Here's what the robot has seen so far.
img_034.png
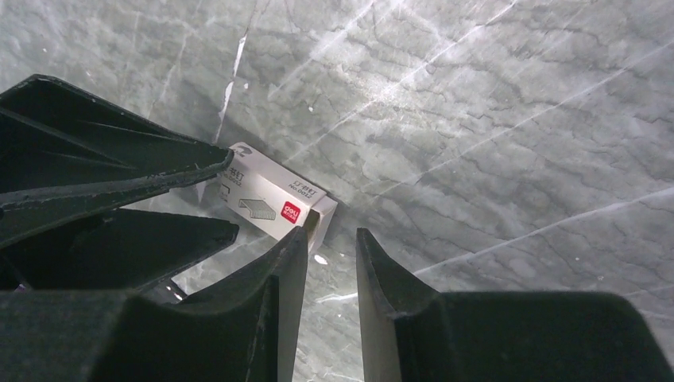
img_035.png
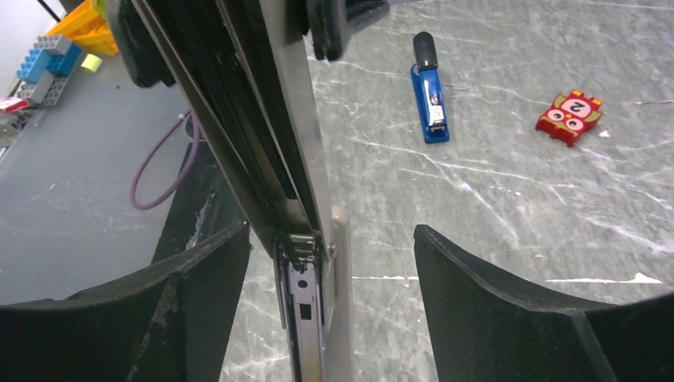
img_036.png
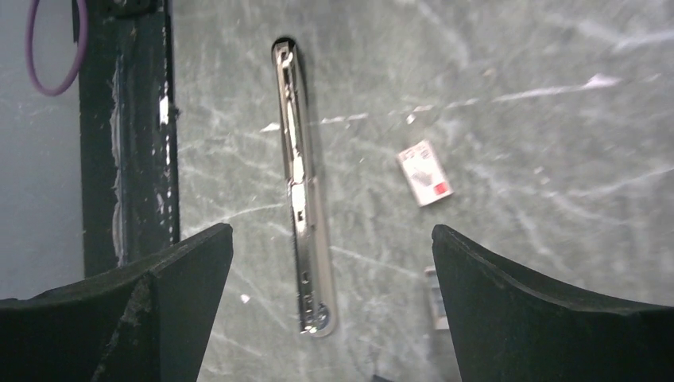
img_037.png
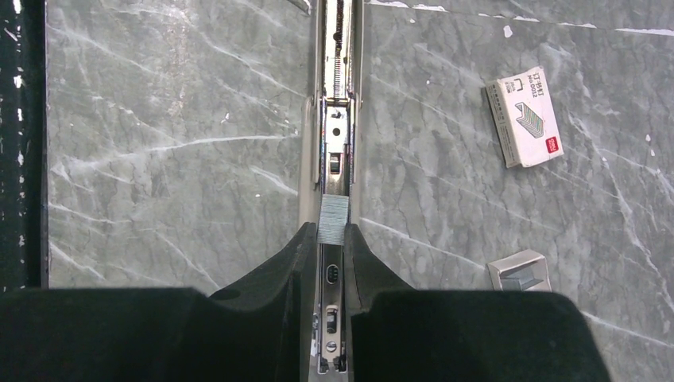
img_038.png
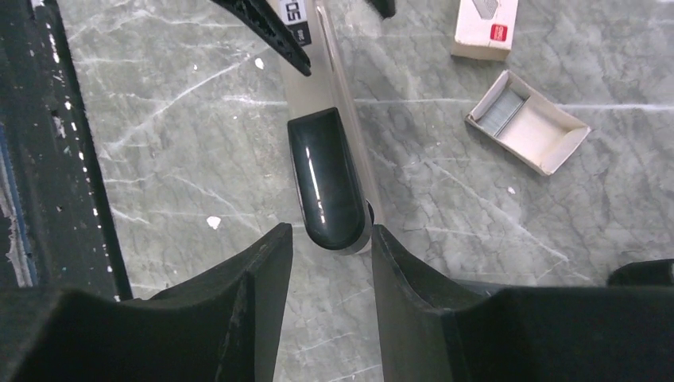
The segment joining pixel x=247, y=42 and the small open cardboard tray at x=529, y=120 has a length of 17.9 cm.
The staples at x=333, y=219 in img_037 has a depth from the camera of 15.2 cm.
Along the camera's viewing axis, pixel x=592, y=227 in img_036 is 29.2 cm out.
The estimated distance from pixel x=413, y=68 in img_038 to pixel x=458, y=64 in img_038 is 2.6 cm.
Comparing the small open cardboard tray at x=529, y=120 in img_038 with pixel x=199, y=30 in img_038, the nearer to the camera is the small open cardboard tray at x=529, y=120 in img_038.
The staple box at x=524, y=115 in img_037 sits 19.5 cm from the camera.
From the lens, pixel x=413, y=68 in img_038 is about 20.5 cm away.
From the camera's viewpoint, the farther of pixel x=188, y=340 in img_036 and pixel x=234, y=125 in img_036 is pixel x=234, y=125 in img_036.
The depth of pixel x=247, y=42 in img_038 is 22.5 cm.
